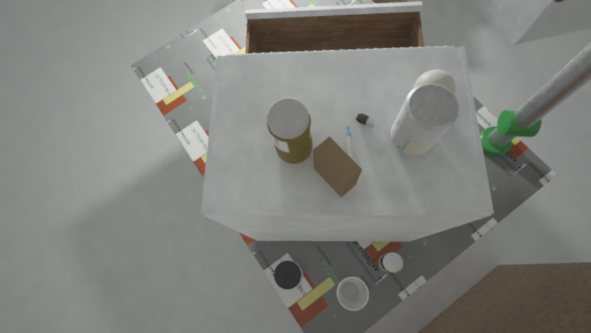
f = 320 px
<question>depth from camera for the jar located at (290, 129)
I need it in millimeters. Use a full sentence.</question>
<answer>The camera depth at the jar located at (290, 129) is 442 mm.</answer>
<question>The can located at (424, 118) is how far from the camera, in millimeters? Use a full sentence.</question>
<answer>Measured from the camera, the can located at (424, 118) is 448 mm away.</answer>
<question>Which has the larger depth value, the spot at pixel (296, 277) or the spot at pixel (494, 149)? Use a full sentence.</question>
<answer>In terms of distance to the camera, between the spot at pixel (296, 277) and the spot at pixel (494, 149) the larger belongs to the spot at pixel (494, 149).</answer>
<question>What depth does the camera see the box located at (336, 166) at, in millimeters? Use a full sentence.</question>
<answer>The camera sees the box located at (336, 166) at a depth of 456 mm.</answer>
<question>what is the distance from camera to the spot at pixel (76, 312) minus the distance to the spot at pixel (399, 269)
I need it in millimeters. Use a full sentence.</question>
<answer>The spot at pixel (76, 312) is more remote from the camera than the spot at pixel (399, 269) by 916 mm.</answer>
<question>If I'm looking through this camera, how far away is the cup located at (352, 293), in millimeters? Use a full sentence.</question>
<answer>The cup located at (352, 293) lies at roughly 937 mm from the camera.</answer>
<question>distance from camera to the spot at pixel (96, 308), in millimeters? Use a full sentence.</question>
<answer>The range from the camera to the spot at pixel (96, 308) is 1789 mm.</answer>
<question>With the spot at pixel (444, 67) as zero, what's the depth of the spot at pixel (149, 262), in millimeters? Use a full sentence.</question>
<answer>Depth-wise, the spot at pixel (149, 262) exceeds the spot at pixel (444, 67) by 1251 mm.</answer>
